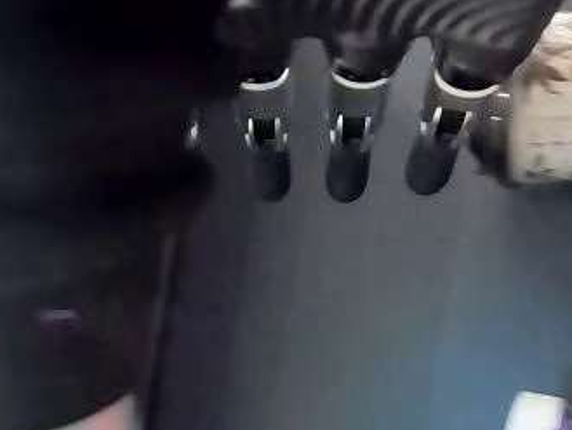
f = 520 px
* **point <445, 44> depth value:** 9 cm
* **camera-nearest of point <545, 73> and point <440, 28>:** Point <440, 28>
* **point <477, 53> or point <214, 101> nearer camera:** Point <214, 101>
* **3D distance between point <545, 73> and point <214, 101>:** 19 cm
* **point <122, 298> distance to camera:** 6 cm
